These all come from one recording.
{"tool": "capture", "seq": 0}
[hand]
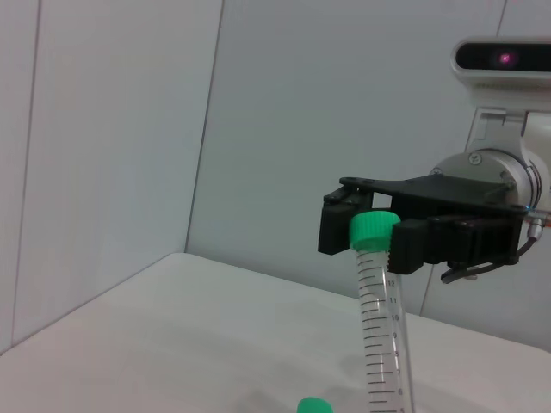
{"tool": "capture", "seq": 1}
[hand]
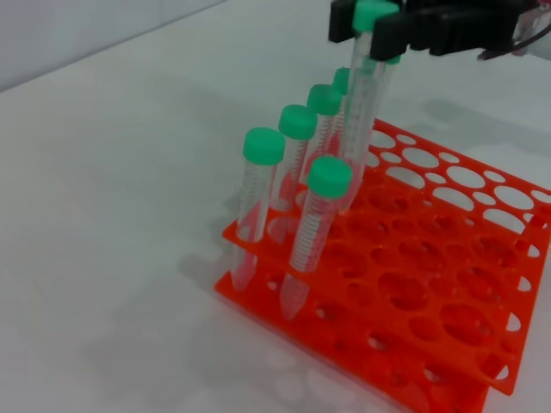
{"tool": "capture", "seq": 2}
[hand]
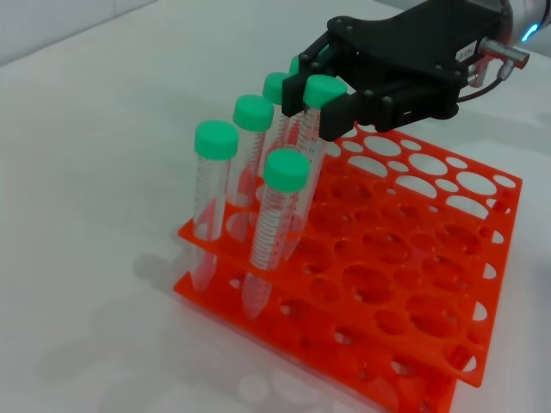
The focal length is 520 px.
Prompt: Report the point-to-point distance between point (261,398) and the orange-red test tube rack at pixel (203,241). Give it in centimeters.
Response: 8.8 centimetres

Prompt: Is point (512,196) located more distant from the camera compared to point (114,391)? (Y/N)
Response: Y

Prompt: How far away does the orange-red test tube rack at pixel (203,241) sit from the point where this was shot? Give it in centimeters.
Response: 28.2 centimetres

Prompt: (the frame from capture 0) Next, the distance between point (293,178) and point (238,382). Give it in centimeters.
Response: 37.7 centimetres

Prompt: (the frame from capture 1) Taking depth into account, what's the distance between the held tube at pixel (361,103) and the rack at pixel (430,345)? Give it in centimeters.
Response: 13.4 centimetres

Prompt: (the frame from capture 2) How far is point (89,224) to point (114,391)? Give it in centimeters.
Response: 12.1 centimetres

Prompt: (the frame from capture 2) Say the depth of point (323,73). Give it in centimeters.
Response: 27.7 centimetres

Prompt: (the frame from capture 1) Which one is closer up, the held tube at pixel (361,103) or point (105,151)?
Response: the held tube at pixel (361,103)

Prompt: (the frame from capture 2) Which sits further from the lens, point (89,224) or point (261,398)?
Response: point (89,224)

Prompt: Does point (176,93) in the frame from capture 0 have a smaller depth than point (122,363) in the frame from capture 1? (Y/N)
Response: N

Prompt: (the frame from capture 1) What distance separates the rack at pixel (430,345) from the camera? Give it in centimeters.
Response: 26.8 centimetres

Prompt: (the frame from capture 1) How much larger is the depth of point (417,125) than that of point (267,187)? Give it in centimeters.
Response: 27.2 centimetres

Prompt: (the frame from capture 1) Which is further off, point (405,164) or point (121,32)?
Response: point (121,32)

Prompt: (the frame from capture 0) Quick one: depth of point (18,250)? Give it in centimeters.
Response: 47.9 centimetres

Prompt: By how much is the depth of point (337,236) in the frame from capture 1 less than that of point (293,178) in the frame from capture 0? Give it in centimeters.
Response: 49.3 centimetres

